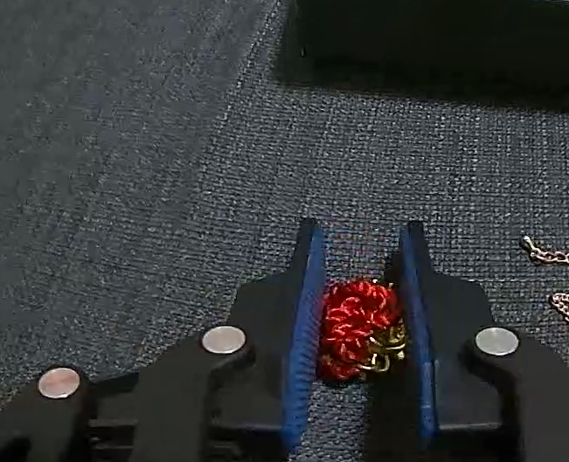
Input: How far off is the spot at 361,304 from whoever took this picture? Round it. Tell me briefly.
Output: 0.12 m from the camera.
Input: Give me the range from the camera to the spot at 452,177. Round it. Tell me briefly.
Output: Approximately 0.14 m.
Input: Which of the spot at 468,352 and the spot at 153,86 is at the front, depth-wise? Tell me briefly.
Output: The spot at 468,352 is nearer the lens.
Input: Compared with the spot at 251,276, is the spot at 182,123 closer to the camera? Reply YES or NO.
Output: NO.
